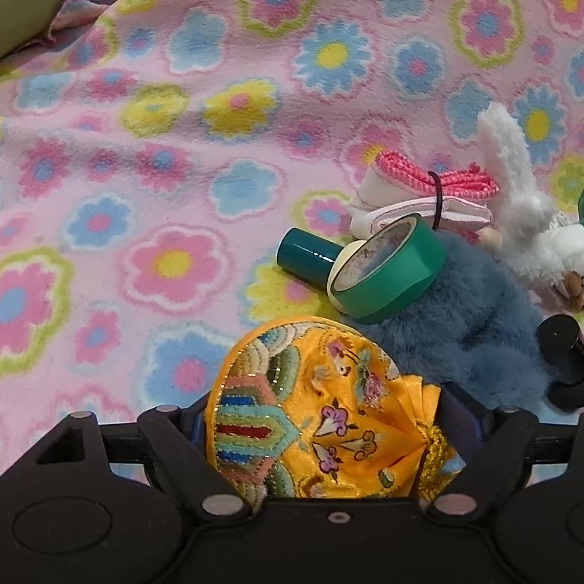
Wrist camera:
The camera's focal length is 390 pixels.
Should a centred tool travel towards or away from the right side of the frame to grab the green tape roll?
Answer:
towards
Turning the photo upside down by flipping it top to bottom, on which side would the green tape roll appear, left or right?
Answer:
right
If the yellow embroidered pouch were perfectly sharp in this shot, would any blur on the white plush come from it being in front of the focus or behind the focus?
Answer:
behind the focus
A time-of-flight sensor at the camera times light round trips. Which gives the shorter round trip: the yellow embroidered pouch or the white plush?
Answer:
the yellow embroidered pouch
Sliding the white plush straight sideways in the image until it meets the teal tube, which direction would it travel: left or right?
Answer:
left
